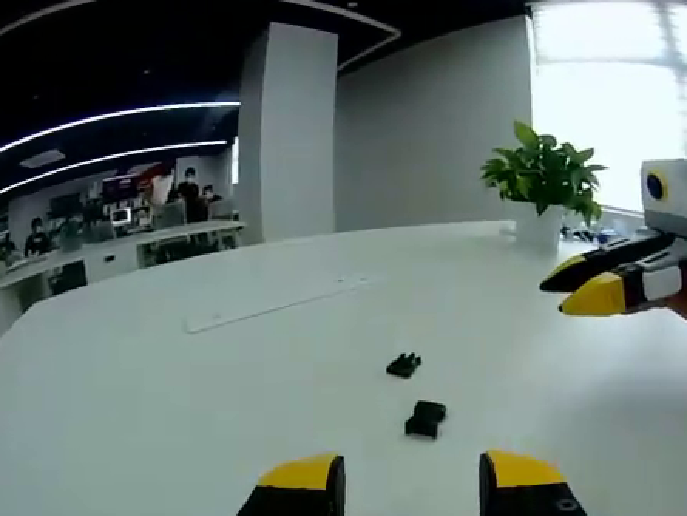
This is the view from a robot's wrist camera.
Operator: whats closer to the camera the spot at pixel column 176, row 113 or the spot at pixel column 317, row 238
Use a full sentence.
Robot: Looking at the spot at pixel column 176, row 113 and the spot at pixel column 317, row 238, the camera sits closer to the spot at pixel column 317, row 238.
Operator: What's the additional depth of the spot at pixel column 439, row 36 compared with the spot at pixel column 454, row 357? Use a full sentence.
Robot: Relative to the camera, the spot at pixel column 439, row 36 is deeper than the spot at pixel column 454, row 357 by 210 cm.
Operator: which is nearer, the spot at pixel column 377, row 193 or the spot at pixel column 311, row 116
Use a full sentence.
Robot: Of the spot at pixel column 377, row 193 and the spot at pixel column 311, row 116, the camera is closer to the spot at pixel column 311, row 116.
